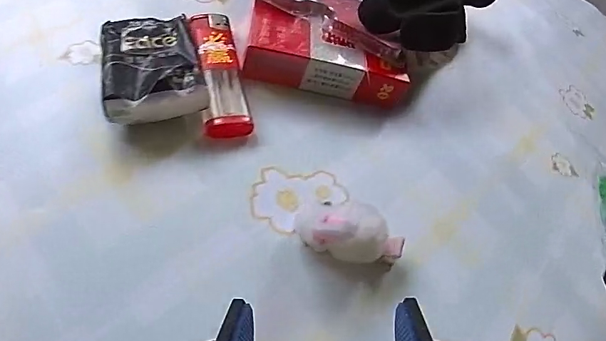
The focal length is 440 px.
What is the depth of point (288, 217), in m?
0.19
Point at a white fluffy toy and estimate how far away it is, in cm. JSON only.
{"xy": [350, 232], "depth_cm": 16.5}
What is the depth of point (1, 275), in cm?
13.4
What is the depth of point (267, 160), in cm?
19.8
